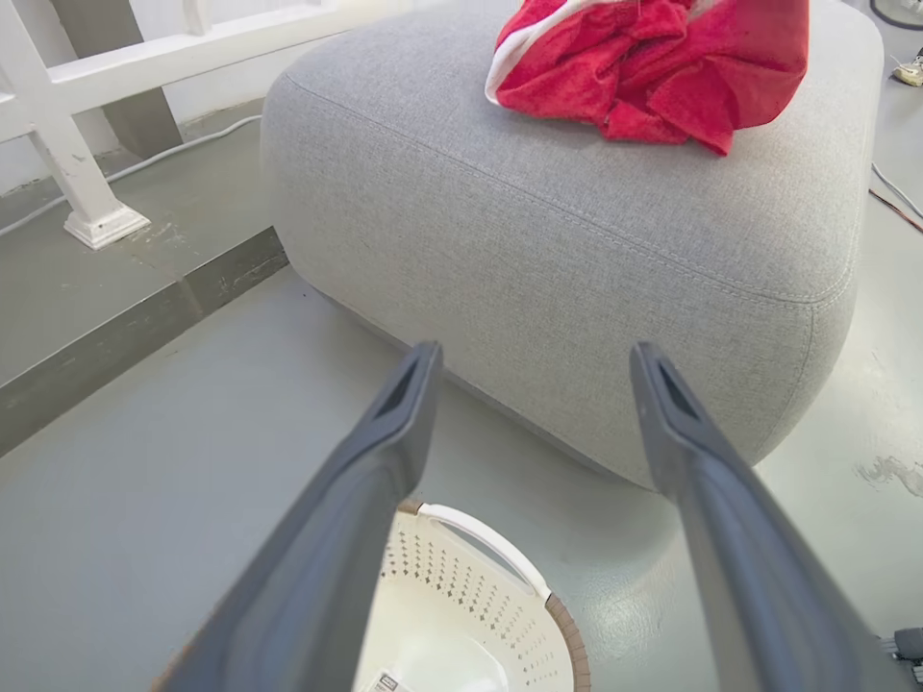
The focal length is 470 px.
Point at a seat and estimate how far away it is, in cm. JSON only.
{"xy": [580, 241], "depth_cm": 31.9}
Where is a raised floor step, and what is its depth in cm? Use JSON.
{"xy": [99, 336], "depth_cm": 48.6}
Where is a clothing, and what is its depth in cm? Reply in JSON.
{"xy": [657, 67], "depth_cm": 31.4}
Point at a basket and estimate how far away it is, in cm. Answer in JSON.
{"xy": [483, 595], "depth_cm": 37.8}
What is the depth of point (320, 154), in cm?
38.8
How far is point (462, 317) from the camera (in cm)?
39.5
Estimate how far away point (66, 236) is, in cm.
55.7
